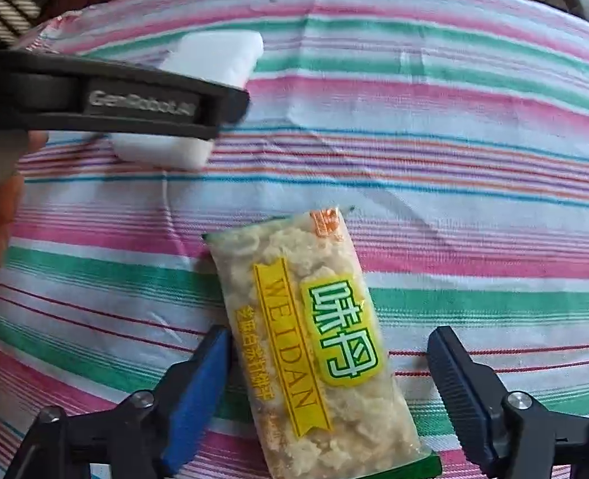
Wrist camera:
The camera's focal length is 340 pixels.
Looking at this photo, what's the depth of the surface at x=413, y=327? (in millimetres) Just the number. 122
For the block at x=215, y=57 and the surface at x=549, y=174, which is farther from the camera? block at x=215, y=57
How far is the surface at x=438, y=97 from me, looking through this camera? (in millimetres) Just the number. 164
How far is the block at x=215, y=57 from the surface at x=413, y=141? (in millimetres) Just the number. 119
